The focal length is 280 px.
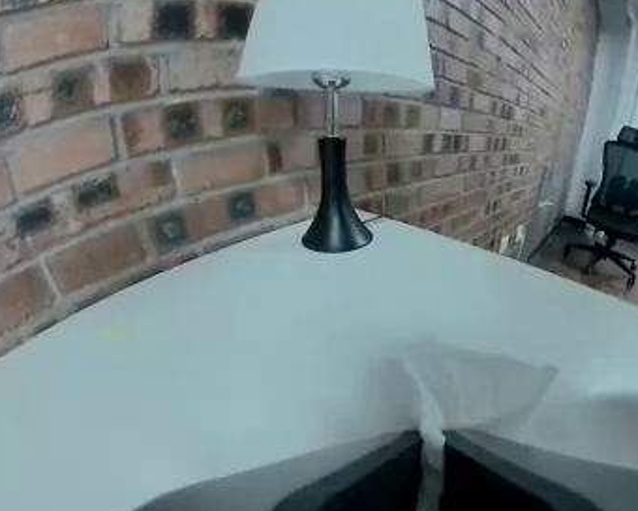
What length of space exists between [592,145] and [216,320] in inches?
128.16

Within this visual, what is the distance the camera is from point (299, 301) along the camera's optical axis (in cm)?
27.8

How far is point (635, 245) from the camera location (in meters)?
1.771

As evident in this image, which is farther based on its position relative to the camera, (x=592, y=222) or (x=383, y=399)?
(x=592, y=222)

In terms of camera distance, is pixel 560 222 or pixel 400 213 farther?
pixel 560 222

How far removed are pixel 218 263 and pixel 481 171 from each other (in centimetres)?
82.0

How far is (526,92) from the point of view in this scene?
0.857 metres

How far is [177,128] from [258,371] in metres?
0.295

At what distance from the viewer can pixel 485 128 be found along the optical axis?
0.747 metres

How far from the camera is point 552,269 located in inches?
61.95

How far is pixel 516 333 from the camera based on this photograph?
191mm

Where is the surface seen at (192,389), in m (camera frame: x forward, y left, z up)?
(0.197, 0.096, -0.092)

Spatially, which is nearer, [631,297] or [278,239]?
[278,239]

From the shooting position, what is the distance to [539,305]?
218 mm

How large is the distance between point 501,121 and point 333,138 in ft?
2.649

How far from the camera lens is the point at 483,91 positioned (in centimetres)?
68.1

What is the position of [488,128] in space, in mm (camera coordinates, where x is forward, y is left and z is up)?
(759, -504, 423)
